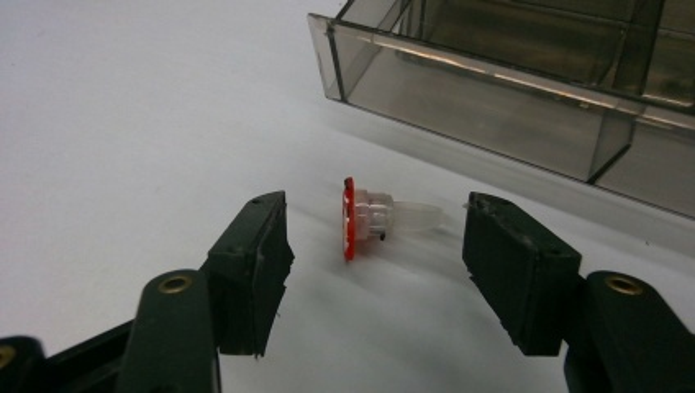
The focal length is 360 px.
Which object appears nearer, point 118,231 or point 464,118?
point 464,118

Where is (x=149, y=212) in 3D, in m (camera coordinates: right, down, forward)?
(-0.075, 0.006, 0.136)

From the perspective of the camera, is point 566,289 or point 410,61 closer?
point 566,289

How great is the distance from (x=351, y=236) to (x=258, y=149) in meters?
0.065

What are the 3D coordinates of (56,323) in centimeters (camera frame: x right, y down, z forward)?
(-9.5, 4.2, 11.6)

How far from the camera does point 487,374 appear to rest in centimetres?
9.9

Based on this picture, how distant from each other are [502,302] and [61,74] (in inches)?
9.06

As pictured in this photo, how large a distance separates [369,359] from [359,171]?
0.067m

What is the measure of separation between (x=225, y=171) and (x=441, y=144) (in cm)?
8.7

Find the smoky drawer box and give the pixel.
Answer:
(525, 105)

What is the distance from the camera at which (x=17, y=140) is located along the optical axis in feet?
0.532

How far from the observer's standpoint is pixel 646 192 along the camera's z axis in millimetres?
84

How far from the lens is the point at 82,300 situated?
0.119 m

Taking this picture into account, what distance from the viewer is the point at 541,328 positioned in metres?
0.064

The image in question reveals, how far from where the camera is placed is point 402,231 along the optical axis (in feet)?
0.405

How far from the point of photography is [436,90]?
0.291ft

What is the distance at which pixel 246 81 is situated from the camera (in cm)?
17.1
